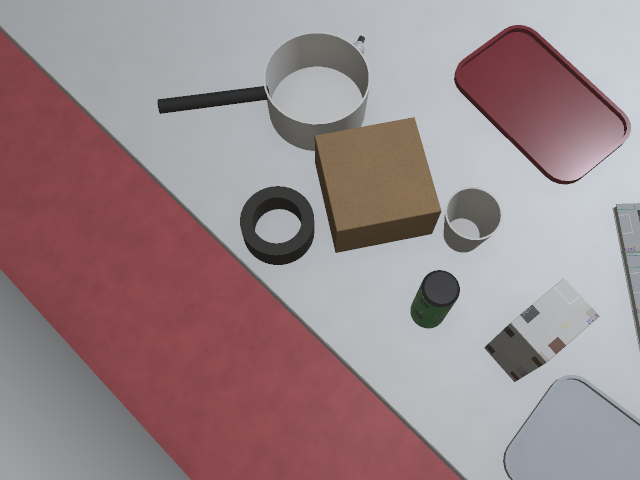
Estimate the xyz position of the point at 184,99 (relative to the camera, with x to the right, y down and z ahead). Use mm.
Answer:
(-207, -214, 1095)

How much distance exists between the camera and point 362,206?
105.7cm

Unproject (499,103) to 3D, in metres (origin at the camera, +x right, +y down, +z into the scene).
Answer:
(0.306, -0.233, 1.224)

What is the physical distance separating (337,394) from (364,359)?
63.4 cm

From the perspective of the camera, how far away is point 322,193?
3.805 feet

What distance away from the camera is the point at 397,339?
3.570 ft

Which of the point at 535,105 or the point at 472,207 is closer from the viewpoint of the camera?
the point at 472,207

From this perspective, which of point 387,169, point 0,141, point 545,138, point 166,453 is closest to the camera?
point 387,169

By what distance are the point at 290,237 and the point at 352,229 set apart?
13.4 centimetres

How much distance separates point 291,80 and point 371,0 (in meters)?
0.222

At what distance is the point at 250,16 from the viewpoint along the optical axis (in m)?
1.289

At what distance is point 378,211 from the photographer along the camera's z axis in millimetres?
1055

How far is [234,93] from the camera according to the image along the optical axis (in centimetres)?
111.6

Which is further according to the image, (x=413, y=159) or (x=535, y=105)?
(x=535, y=105)

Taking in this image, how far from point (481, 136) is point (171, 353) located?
3.030 ft

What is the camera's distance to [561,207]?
1.162 meters

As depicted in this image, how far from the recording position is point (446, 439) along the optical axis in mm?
1038
